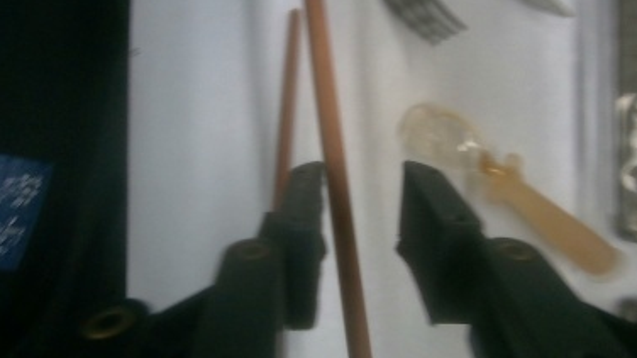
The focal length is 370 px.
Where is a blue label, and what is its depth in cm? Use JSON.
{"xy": [9, 179], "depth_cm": 16.2}
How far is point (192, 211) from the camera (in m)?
0.16
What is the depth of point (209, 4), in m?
0.16
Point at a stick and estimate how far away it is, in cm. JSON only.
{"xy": [287, 123], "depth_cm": 16.6}
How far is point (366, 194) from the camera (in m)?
0.17
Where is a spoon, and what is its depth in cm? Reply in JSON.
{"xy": [439, 134], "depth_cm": 17.9}
